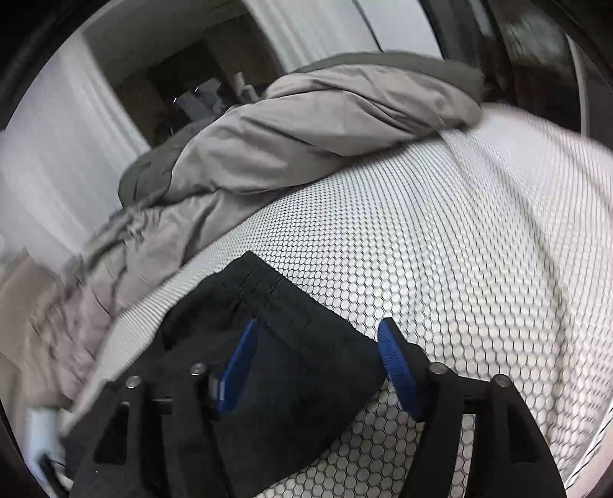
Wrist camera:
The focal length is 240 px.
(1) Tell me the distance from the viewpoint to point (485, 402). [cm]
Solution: 5.2 cm from the camera.
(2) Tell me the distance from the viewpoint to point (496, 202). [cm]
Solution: 19.3 cm from the camera.
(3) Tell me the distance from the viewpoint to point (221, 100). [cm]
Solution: 284.0 cm from the camera.
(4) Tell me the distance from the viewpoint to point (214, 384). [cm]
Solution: 7.0 cm from the camera.
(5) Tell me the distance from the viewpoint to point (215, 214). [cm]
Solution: 47.0 cm from the camera.
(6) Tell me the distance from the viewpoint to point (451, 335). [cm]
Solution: 15.6 cm from the camera.
